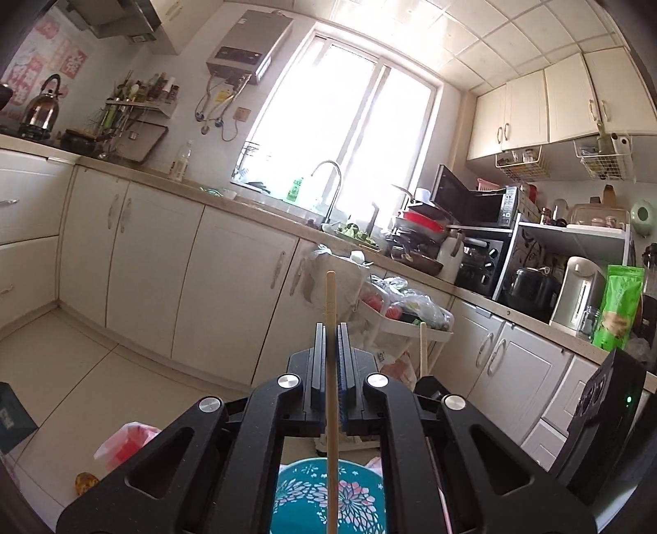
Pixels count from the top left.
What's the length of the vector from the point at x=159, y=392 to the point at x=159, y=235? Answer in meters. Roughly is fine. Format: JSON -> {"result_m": 0.62}
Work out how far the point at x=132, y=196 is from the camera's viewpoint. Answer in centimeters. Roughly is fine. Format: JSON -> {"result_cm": 74}
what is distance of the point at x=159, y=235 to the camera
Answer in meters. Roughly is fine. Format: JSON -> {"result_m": 0.80}
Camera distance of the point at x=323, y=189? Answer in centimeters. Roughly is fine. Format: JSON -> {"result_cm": 147}
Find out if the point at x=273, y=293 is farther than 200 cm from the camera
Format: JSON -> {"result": false}
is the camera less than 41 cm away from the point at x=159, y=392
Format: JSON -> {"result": false}
